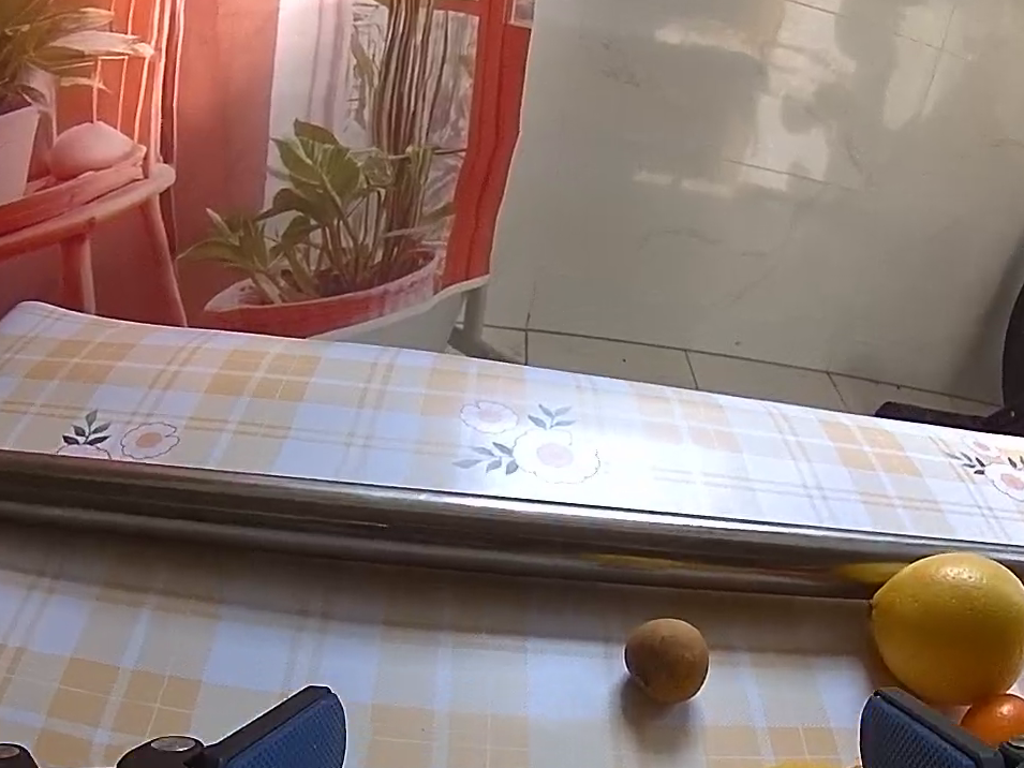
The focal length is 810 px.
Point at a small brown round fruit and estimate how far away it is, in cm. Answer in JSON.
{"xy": [665, 653], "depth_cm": 25.2}
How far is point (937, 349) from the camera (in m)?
1.515
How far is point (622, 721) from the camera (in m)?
0.253
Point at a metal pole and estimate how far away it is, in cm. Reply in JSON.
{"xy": [39, 489], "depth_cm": 24.6}
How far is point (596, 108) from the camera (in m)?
1.175
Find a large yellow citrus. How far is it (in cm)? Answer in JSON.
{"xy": [950, 624], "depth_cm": 25.8}
